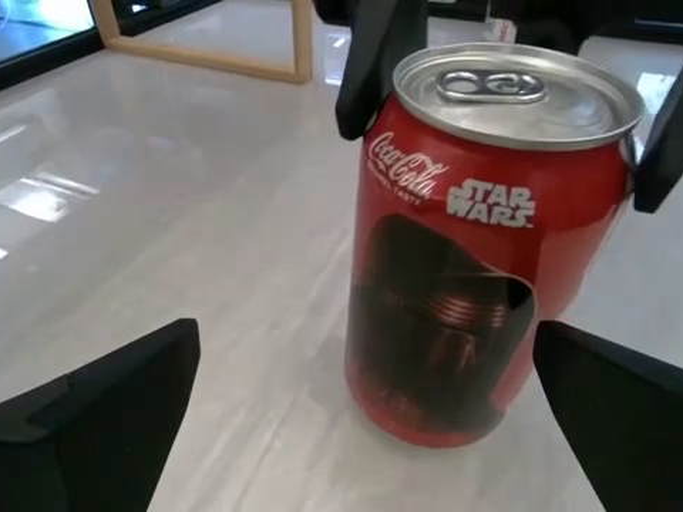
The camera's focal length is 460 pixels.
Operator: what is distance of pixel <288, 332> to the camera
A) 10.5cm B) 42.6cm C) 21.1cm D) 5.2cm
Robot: C) 21.1cm
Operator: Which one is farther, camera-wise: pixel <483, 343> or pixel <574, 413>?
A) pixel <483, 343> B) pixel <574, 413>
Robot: A) pixel <483, 343>
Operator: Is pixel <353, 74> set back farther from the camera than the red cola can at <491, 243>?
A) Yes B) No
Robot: A) Yes
